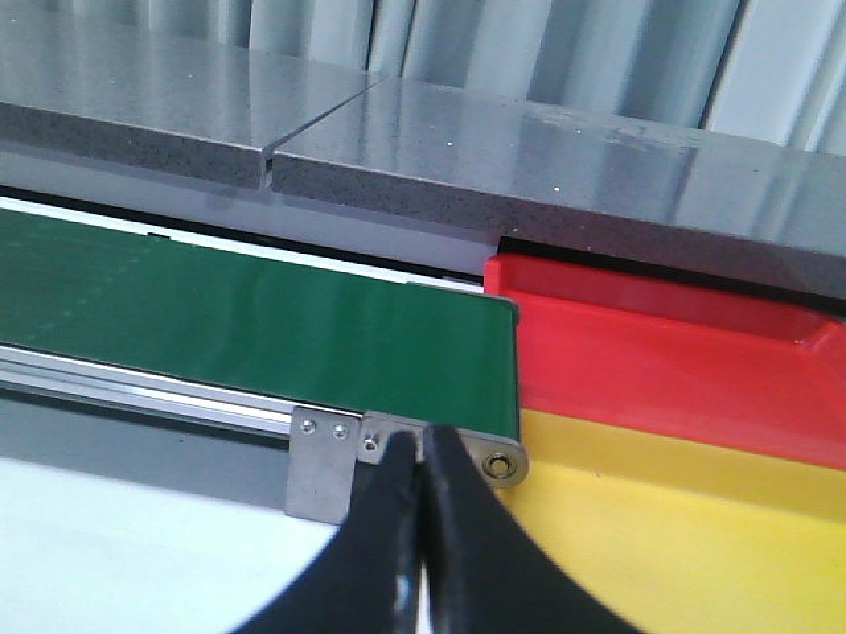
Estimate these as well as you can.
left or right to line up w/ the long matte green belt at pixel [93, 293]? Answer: left
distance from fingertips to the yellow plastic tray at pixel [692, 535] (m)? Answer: 0.305
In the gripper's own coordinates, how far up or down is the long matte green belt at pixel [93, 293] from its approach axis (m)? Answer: down 0.055
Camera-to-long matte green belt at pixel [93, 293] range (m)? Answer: 0.371
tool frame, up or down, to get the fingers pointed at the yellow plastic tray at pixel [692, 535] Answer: down
